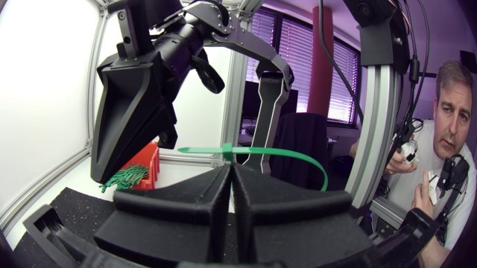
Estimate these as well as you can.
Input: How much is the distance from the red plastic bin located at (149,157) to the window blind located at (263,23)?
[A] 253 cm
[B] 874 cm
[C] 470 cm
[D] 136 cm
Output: A
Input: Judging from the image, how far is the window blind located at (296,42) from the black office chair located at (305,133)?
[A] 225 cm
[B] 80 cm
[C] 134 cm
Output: A
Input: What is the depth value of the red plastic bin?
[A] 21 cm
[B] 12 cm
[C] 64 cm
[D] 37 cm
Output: C
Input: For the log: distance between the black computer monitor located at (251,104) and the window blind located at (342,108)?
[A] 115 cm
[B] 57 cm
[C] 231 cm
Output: C
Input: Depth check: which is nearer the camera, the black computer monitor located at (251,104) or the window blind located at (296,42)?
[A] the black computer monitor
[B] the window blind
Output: A
